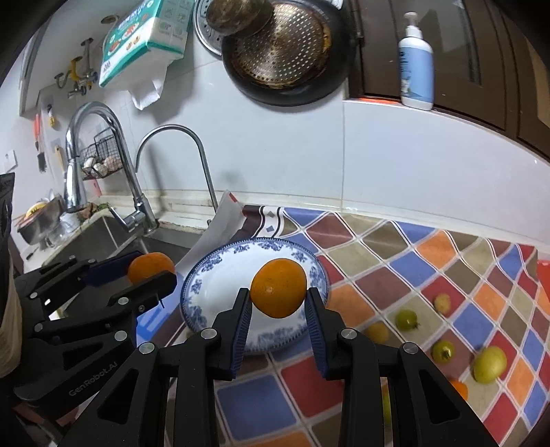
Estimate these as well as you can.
The spot at pixel (x=265, y=379) has a depth from the camera of 19.5 cm.
Along the camera's viewing axis, the spot at pixel (x=343, y=190) is 37.2 cm out.
The depth of the spot at pixel (x=176, y=170) is 49.2 cm.
The spot at pixel (x=150, y=112) lies at roughly 40.7 cm from the camera.
